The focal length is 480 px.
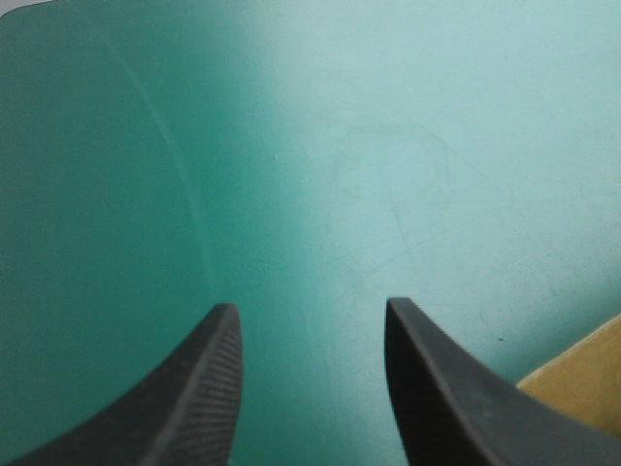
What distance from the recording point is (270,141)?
41.9cm

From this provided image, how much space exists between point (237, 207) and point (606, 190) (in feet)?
0.962

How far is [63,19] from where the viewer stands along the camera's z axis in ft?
1.634

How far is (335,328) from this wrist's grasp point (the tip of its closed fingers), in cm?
23.5

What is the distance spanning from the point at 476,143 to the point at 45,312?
0.368 metres

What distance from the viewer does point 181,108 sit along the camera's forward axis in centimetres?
44.0

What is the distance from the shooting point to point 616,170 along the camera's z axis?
0.388m

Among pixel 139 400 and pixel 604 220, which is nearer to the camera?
pixel 139 400

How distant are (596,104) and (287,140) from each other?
0.266 m

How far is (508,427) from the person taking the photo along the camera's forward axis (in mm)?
65

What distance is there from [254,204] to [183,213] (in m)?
0.059

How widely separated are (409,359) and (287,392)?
0.847 ft

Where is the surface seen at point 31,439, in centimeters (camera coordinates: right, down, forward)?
(-18.6, 15.6, 32.8)

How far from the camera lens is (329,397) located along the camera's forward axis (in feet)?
1.077

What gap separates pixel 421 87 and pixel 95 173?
0.973 feet

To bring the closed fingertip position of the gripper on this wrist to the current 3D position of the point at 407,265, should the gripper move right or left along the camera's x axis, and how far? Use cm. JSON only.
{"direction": "right", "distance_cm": 7.5}

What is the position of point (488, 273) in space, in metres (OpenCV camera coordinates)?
(0.135, 0.048, 0.358)

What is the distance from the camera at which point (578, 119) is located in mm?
410

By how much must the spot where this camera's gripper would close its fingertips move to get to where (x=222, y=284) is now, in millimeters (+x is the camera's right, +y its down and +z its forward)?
(-66, 26, 246)

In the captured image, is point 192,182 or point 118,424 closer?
point 118,424

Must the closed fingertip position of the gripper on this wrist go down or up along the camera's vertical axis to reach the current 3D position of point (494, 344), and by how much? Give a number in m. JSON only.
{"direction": "down", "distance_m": 0.063}

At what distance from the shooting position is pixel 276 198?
39.5cm

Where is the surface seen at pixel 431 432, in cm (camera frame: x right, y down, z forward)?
(2.1, 3.8, 8.3)

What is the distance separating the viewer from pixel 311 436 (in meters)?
0.319
